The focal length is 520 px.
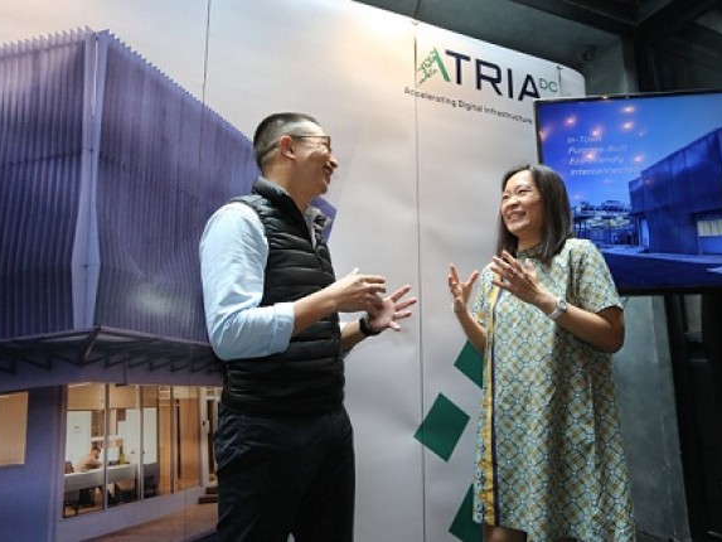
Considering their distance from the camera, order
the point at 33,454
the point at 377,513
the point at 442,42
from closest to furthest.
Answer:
the point at 33,454
the point at 377,513
the point at 442,42

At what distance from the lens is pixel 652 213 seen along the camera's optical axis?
2.06 meters

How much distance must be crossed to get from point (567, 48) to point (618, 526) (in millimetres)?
2660

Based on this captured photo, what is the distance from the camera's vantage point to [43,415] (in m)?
1.41

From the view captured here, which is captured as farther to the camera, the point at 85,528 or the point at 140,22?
the point at 140,22

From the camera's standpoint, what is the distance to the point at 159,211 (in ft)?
5.38

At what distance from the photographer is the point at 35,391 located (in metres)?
1.41

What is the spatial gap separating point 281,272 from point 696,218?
1.63m

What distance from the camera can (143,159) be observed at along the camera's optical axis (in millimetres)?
1628

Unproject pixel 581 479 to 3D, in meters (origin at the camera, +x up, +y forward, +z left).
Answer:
(-0.59, 1.46, -0.62)

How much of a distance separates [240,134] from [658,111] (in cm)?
166

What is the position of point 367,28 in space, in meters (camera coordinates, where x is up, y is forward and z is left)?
(1.03, 2.22, -0.03)

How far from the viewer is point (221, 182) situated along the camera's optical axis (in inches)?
71.0

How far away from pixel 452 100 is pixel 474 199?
47 cm

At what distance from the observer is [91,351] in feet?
4.77

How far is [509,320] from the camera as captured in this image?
64.3 inches

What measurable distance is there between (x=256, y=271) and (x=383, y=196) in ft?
3.32

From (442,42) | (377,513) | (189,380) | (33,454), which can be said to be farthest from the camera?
(442,42)

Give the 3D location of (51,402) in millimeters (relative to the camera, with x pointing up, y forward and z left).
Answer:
(-351, 1421, 826)

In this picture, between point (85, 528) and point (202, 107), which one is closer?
point (85, 528)

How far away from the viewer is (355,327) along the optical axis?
5.32ft

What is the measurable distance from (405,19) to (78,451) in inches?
81.7

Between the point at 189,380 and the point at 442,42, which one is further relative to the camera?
the point at 442,42
